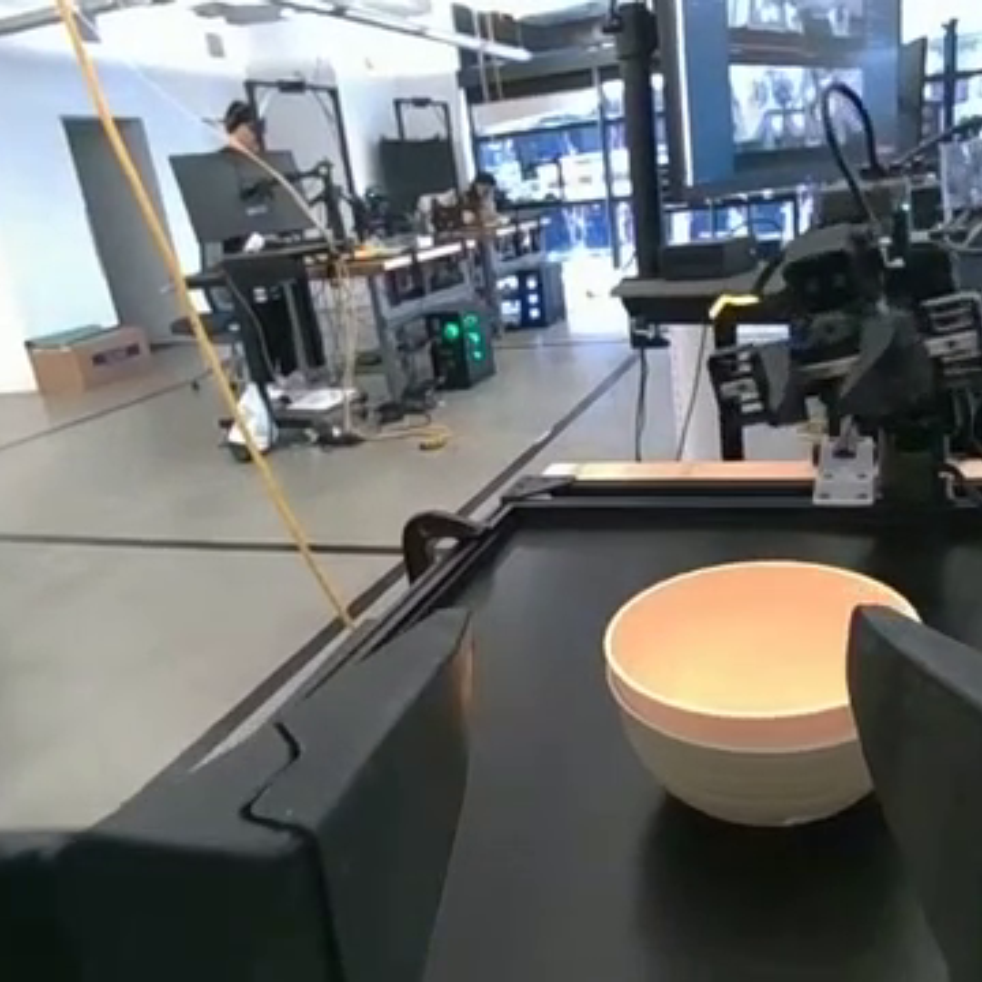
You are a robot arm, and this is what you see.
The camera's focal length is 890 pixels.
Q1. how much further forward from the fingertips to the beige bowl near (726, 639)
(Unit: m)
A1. 0.340 m

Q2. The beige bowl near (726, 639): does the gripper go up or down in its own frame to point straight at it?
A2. down

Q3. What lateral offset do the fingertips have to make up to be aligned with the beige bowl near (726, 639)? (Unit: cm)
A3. right: 6.7 cm

